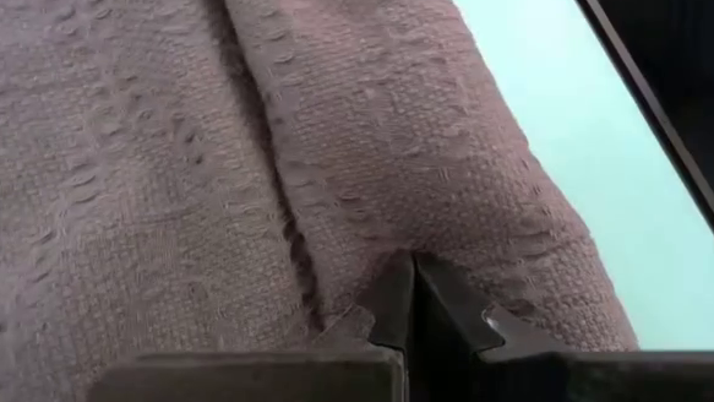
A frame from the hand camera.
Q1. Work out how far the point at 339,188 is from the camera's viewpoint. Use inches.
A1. 4.4 inches

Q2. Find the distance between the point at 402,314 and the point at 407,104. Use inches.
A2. 2.4 inches

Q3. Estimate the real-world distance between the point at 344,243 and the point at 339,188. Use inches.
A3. 0.6 inches

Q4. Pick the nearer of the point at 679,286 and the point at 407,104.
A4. the point at 407,104

